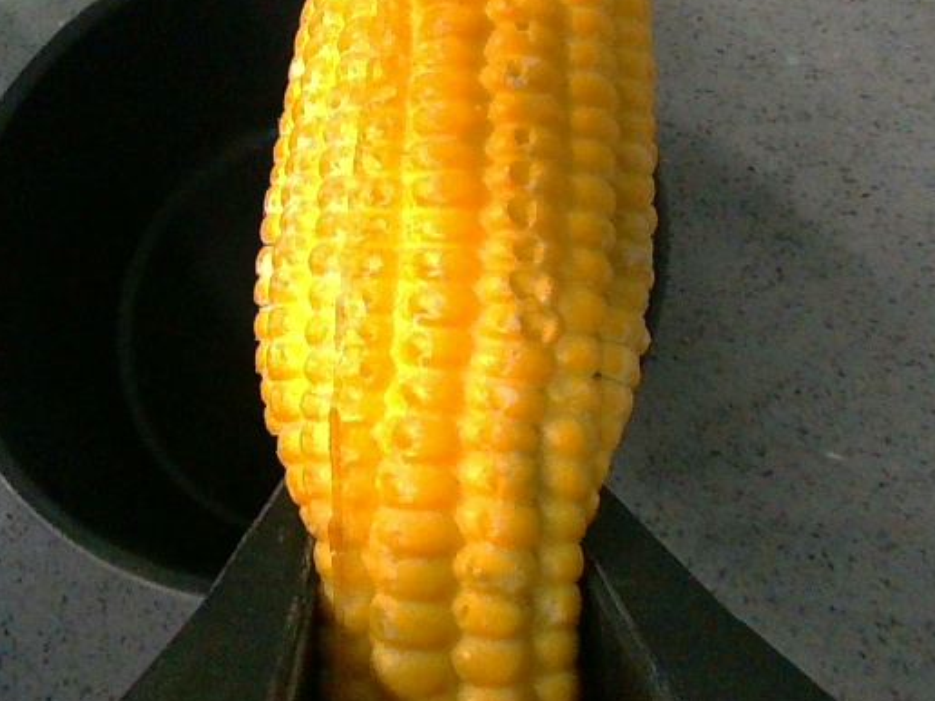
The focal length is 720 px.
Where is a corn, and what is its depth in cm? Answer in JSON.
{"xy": [461, 223], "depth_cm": 7.2}
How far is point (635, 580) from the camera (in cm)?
6.9
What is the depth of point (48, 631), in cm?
21.8
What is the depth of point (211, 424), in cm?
23.2
